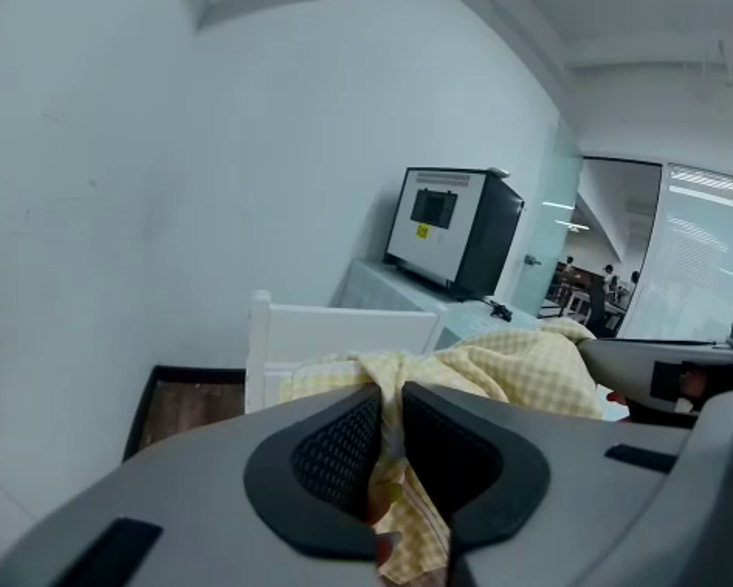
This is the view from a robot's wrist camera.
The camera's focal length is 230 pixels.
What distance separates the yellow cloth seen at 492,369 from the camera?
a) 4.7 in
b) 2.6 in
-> a)
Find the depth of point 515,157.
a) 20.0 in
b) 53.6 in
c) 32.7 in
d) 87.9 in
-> b)
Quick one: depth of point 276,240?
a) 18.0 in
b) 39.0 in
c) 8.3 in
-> b)
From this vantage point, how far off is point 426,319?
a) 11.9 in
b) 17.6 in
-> b)
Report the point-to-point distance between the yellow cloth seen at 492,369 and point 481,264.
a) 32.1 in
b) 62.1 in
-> a)
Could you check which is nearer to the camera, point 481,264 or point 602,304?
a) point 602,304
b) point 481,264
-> b)
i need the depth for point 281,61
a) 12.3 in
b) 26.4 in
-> b)
